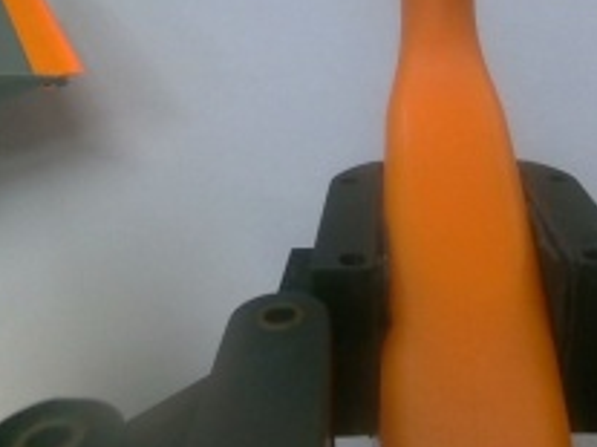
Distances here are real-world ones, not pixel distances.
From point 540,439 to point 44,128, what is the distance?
0.29 m

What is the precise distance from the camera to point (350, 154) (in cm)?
25.1

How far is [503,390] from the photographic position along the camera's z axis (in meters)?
0.07

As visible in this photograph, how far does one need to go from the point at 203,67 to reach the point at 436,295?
0.26 metres

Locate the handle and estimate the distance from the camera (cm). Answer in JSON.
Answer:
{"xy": [462, 191], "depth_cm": 9.3}

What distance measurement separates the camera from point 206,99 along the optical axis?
11.77 inches

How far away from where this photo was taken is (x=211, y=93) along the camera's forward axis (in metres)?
0.30

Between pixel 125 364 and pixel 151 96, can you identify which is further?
pixel 151 96

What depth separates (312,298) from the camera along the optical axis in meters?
0.08

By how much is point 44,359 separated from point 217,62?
0.17 metres

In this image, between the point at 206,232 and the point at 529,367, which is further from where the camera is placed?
the point at 206,232

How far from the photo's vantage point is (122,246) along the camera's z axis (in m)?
0.24

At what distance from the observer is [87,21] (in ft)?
1.25

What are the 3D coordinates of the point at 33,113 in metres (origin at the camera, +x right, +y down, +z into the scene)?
(-0.126, -0.054, 0.320)

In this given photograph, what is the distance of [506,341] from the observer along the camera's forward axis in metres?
0.08

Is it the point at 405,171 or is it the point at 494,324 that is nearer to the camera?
the point at 494,324

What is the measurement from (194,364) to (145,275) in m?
0.04

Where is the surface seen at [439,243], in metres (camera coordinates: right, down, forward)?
(0.020, 0.003, 0.088)
